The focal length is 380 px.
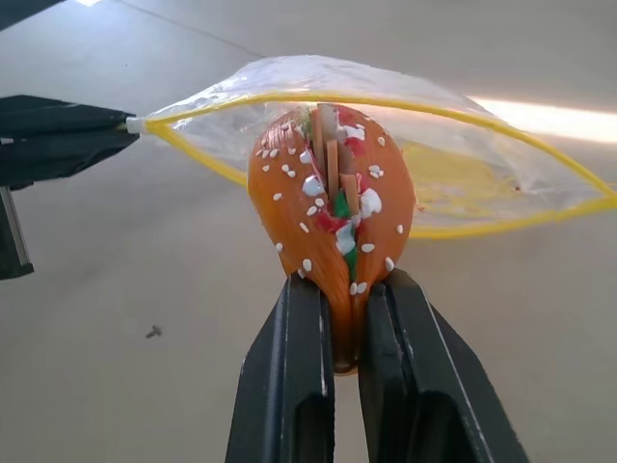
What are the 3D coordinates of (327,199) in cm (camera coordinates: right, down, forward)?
(0.5, -0.7, 8.3)

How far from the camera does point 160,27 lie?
46.1 centimetres

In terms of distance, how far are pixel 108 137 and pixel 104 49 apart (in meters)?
0.373

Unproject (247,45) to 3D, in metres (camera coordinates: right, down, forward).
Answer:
(-0.057, -0.191, 0.381)

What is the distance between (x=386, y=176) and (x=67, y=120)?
14.7 centimetres

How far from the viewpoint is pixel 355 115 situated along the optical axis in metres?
0.102

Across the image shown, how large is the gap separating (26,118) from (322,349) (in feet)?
0.556

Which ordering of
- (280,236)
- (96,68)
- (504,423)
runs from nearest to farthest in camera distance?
(504,423), (280,236), (96,68)

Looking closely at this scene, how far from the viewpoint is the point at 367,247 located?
77 mm

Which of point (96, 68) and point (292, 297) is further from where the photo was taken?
point (96, 68)

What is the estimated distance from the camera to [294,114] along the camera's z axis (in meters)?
0.102

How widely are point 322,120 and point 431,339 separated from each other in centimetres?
6.0

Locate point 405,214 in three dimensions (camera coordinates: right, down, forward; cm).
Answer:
(2.4, -0.4, 8.7)

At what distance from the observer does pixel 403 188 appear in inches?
3.60

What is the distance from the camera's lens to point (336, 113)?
0.099 meters

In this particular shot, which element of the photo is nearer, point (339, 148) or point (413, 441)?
point (413, 441)

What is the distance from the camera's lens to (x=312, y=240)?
78mm

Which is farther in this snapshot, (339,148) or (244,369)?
(339,148)

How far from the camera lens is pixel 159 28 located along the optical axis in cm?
45.9

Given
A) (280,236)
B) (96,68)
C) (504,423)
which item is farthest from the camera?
(96,68)

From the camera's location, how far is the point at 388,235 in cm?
8.1

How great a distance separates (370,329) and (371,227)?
0.023 meters
